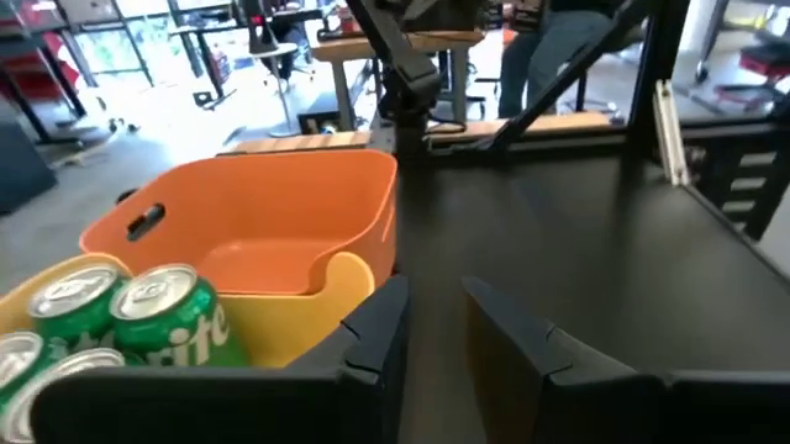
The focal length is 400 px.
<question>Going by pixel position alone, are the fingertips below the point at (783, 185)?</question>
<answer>Yes.</answer>
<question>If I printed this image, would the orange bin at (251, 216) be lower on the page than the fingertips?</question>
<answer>No.</answer>
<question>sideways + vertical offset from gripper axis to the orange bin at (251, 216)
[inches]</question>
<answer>The in-plane displacement from the gripper axis to the orange bin at (251, 216) amounts to 7.9 inches left and 4.3 inches down.</answer>
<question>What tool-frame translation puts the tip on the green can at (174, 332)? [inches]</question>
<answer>6.2 inches left, 3.9 inches down and 4.8 inches forward to reach the green can at (174, 332).</answer>
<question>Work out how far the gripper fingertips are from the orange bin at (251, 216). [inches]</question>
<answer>It's 17.6 inches.</answer>
